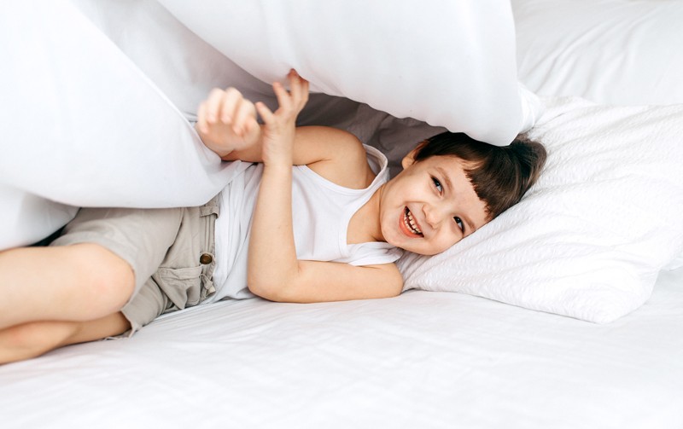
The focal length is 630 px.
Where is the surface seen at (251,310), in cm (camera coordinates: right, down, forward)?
(-13, 14, 91)

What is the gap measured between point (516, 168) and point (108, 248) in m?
0.66

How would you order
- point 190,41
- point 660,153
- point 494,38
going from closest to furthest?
point 494,38
point 190,41
point 660,153

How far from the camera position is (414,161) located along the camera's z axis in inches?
45.0

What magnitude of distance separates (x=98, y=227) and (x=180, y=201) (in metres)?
0.11

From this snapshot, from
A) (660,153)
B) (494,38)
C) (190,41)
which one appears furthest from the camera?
(660,153)

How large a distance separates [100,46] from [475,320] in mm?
564

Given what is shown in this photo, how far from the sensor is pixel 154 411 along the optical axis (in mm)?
579

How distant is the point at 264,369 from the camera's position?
67 centimetres

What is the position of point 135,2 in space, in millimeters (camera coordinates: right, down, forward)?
(-257, -264, 792)

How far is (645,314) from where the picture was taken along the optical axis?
883 millimetres

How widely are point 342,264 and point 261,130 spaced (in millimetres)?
258

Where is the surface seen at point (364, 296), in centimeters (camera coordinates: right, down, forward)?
(4, 13, 103)

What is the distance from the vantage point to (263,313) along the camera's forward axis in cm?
88

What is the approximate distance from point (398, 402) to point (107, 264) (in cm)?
36

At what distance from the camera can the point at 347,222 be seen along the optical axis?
1.09 m

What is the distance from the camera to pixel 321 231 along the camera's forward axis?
1.08m

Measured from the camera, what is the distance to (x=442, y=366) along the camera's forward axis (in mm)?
694

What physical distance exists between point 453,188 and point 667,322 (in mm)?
371

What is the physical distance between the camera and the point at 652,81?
114cm

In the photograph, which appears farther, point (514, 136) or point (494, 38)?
point (514, 136)

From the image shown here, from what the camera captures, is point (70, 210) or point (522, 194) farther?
point (522, 194)

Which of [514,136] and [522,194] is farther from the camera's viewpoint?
[522,194]
